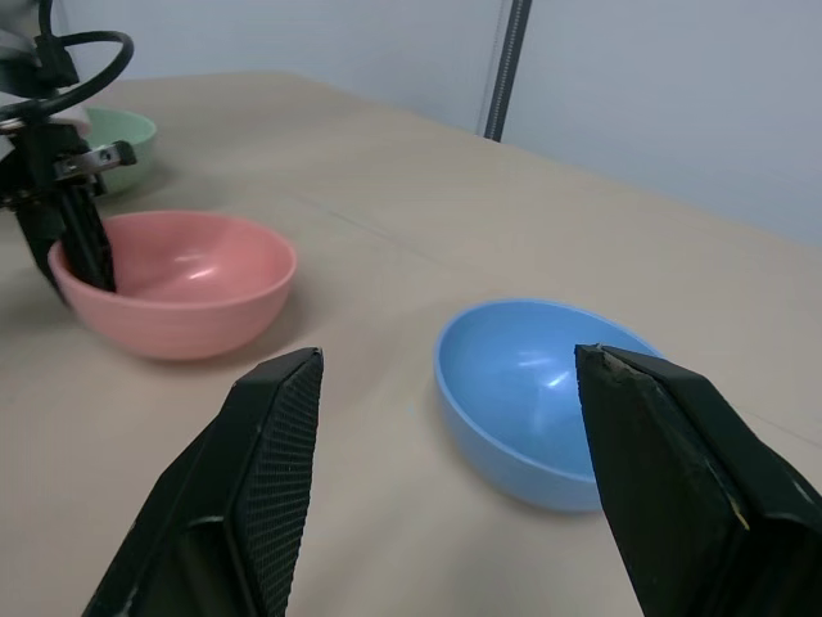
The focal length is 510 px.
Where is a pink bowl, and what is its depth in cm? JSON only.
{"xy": [203, 279], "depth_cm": 34.6}
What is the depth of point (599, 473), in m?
0.087
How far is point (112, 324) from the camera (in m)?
0.258
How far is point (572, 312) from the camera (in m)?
0.301
